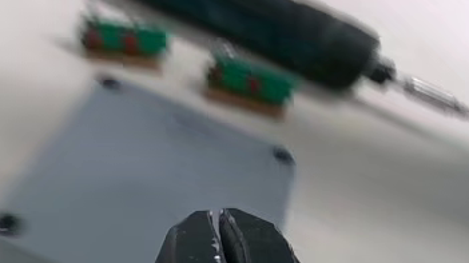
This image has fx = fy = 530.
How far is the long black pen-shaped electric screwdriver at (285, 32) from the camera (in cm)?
30.2
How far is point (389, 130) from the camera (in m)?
0.308
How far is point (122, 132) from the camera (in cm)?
16.5
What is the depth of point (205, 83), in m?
0.281
